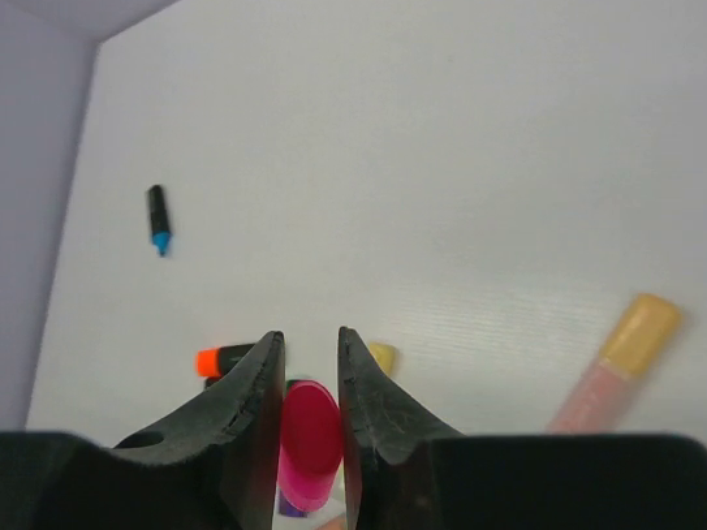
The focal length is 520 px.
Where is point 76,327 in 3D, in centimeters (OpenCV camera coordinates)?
(-38.4, 8.6, 68.9)

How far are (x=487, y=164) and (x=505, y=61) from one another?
3.03 inches

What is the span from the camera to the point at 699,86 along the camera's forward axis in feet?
0.965

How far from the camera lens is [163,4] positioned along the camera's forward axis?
0.698 meters

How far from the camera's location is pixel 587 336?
30.1cm

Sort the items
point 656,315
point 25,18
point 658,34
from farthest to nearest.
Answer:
point 25,18 → point 658,34 → point 656,315

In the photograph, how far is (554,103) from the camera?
1.128ft

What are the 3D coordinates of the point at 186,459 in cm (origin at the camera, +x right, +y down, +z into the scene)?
(-1.9, 2.2, 5.8)

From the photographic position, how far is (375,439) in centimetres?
7.3

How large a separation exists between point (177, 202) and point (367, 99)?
0.272 m

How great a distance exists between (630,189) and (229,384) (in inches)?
11.18

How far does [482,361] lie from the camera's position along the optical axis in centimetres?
33.6

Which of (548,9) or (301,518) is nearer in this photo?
(548,9)

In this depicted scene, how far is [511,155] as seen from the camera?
354 mm

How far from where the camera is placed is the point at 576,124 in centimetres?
33.2

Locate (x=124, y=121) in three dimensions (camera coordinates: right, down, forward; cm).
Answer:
(-32.8, -20.5, 72.3)

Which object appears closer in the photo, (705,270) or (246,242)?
(705,270)

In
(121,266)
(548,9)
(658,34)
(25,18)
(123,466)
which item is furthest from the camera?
(25,18)

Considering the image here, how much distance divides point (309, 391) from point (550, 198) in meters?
0.249

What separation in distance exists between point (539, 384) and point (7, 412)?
0.766 meters

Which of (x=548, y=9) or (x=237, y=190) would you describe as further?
(x=237, y=190)

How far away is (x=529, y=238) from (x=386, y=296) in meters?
0.113

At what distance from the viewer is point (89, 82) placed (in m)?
0.839
